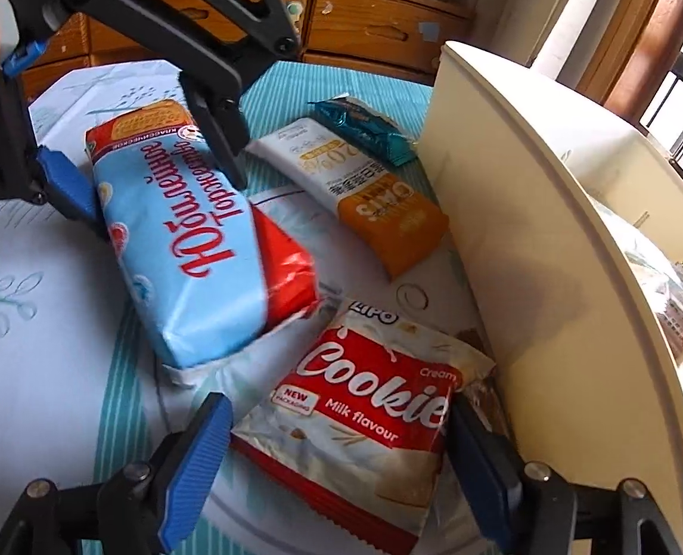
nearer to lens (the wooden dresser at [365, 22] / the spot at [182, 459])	The spot at [182, 459]
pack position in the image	[192, 261]
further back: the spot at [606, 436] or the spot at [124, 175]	The spot at [124, 175]
